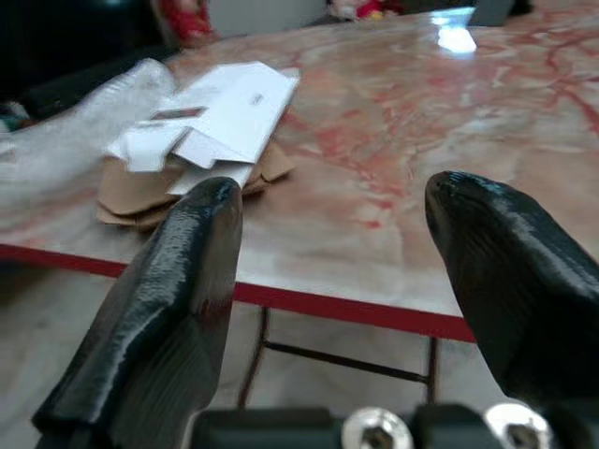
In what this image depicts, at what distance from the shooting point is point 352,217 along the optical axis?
0.823ft

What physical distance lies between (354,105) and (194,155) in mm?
213

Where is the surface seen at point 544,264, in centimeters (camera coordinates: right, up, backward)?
(3.8, -0.7, -5.8)

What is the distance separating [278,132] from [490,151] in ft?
0.66

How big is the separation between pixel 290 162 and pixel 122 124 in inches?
6.34

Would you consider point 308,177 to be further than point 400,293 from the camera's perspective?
Yes

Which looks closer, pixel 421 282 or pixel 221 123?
pixel 421 282

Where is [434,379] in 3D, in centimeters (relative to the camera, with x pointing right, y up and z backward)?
(25.9, -30.0, -71.1)

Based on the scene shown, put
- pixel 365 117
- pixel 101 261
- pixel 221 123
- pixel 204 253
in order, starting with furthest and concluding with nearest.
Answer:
pixel 365 117 → pixel 221 123 → pixel 101 261 → pixel 204 253

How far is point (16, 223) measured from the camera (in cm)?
33.0

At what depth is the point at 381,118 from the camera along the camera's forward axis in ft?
1.25

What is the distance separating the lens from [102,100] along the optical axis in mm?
346

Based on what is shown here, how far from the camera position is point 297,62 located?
643mm

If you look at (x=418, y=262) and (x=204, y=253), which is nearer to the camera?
(x=204, y=253)

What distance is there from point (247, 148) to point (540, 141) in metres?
0.23

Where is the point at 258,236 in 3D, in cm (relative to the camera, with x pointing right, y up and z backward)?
(-2.5, -1.1, -25.2)

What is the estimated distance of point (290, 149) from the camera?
1.172 ft

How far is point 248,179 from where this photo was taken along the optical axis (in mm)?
291

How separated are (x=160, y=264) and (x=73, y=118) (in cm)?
35.9

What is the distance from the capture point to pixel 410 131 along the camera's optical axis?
343 mm

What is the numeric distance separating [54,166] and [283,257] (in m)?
0.25

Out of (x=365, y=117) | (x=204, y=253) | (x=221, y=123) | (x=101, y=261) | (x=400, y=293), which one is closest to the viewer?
(x=204, y=253)

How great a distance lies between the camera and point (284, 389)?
2.994ft
